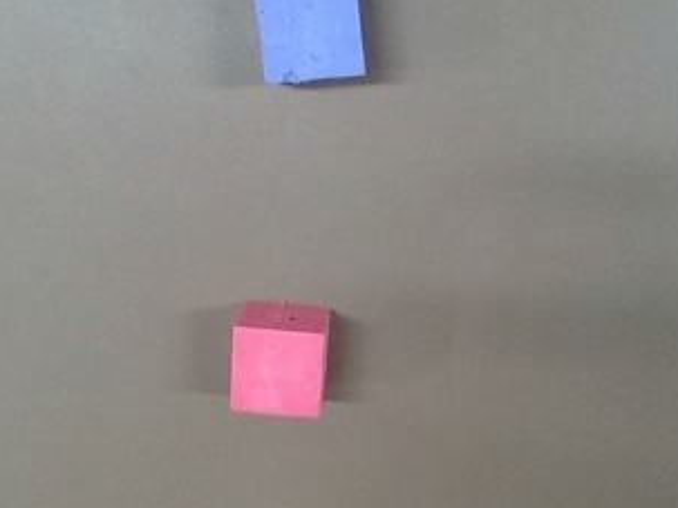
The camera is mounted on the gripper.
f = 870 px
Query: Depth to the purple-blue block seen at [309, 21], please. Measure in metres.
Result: 0.518
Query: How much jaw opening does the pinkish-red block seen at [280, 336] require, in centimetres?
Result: 6.0
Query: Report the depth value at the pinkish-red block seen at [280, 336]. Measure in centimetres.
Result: 56.2
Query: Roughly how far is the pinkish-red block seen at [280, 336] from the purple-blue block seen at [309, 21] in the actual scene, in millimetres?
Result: 198
